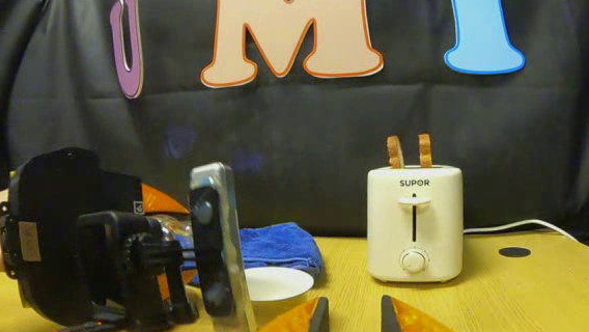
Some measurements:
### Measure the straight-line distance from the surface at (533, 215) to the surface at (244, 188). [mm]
I'd say 618 mm.

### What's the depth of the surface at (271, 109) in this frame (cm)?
Approximately 66.4 cm.

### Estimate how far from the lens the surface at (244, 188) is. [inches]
Depth: 28.5 in.

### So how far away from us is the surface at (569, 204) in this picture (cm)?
Roughly 48.5 cm from the viewpoint.

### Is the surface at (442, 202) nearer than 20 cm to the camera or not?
no

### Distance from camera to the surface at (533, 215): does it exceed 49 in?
no

